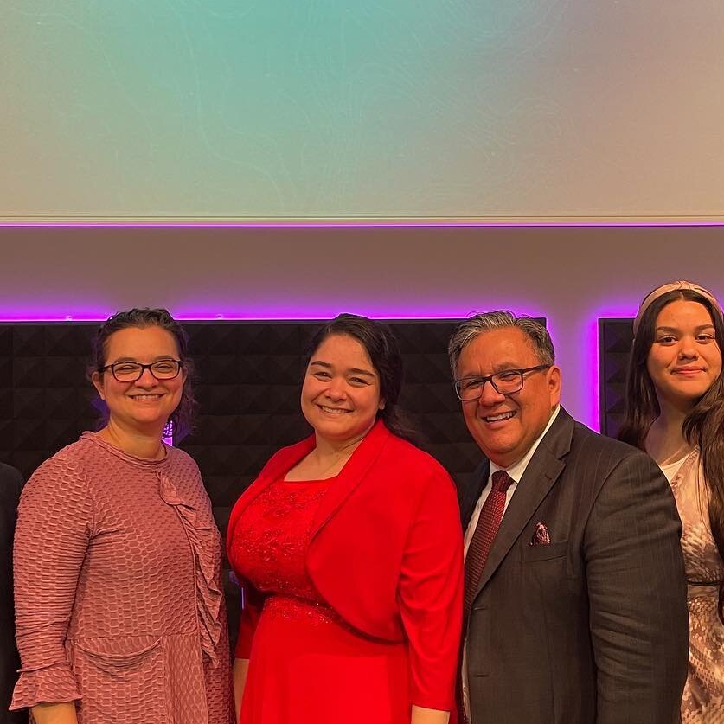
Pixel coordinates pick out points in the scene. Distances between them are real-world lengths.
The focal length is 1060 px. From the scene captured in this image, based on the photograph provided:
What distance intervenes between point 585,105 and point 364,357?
2043 mm

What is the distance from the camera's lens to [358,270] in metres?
3.91

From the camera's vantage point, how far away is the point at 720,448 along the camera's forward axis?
82.9 inches

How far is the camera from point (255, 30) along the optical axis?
3799 millimetres

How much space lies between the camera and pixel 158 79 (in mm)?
3778

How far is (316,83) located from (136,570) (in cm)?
221

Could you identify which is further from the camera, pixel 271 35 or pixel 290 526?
pixel 271 35

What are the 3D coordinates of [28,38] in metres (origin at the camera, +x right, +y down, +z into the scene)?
(-1.16, -1.13, 3.75)

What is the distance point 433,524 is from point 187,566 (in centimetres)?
53

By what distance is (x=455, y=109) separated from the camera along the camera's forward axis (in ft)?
12.5

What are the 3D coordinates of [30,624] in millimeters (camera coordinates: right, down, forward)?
(-640, 509, 2086)

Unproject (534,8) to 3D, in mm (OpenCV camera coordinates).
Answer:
(624, -1282, 3817)

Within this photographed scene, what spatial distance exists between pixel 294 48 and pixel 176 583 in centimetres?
226

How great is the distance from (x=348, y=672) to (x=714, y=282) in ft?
8.08

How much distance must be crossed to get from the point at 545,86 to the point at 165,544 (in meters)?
2.38

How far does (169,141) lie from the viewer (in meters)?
3.78

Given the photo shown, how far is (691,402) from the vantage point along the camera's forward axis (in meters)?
2.22

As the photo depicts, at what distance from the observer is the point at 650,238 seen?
393 cm

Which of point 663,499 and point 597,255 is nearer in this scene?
point 663,499

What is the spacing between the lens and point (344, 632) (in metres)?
2.12

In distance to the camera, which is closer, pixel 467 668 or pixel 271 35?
pixel 467 668
